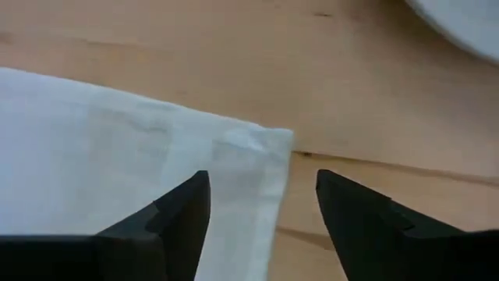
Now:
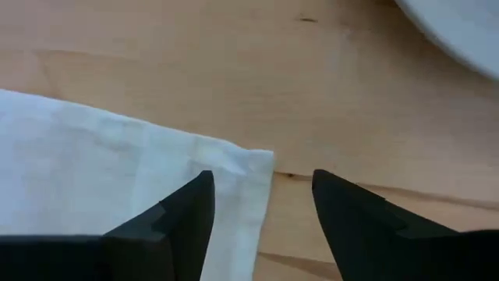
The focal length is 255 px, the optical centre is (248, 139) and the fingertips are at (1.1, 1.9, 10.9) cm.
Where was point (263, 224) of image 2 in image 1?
[282, 201]
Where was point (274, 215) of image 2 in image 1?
[292, 192]
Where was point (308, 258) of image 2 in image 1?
[323, 234]
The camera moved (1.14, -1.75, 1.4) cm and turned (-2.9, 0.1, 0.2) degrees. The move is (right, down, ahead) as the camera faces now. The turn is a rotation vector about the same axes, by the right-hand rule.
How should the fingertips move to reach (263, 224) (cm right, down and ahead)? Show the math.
In image 1: (282, 201)
Lens distortion: small
Corrected for the turn = (282, 201) rotated by (2.9, -0.1, -0.2) degrees = (281, 187)
Shift in y = 187 - 224 = -37 px
Pixels from centre = 187 - 139 = 48 px
Depth = (focal length * move down - pixels from centre * move ahead) / shift = (255 * (-1.75) - 48 * 1.4) / (-37) = (-446.25 - 67.2) / (-37) = -513.45 / (-37) = 13.9 cm
Right of the camera = (x - centre x) * depth / focal length = (263 - 248) * 13.9 / 255 = 0.8 cm
Down from the camera = (y - centre y) * depth / focal length = (224 - 139) * 13.9 / 255 = 4.6 cm
From the fingertips = (right, down, depth) - fingertips = (0.8, 4.6, 13.9) - (1.1, 1.9, 10.9) = (-0.3, 2.7, 3.0) cm
Between the fingers? no
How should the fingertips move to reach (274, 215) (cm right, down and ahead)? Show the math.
In image 1: (292, 192)
Lens distortion: small
Corrected for the turn = (292, 192) rotated by (2.9, -0.1, -0.2) degrees = (291, 178)
Shift in y = 178 - 215 = -37 px
Pixels from centre = 178 - 139 = 39 px
Depth = (focal length * move down - pixels from centre * move ahead) / shift = (255 * (-1.75) - 39 * 1.4) / (-37) = (-446.25 - 54.6) / (-37) = -500.85 / (-37) = 13.5 cm
Right of the camera = (x - centre x) * depth / focal length = (274 - 248) * 13.5 / 255 = 1.4 cm
Down from the camera = (y - centre y) * depth / focal length = (215 - 139) * 13.5 / 255 = 4.0 cm
From the fingertips = (right, down, depth) - fingertips = (1.4, 4.0, 13.5) - (1.1, 1.9, 10.9) = (0.3, 2.1, 2.6) cm
Between the fingers? no
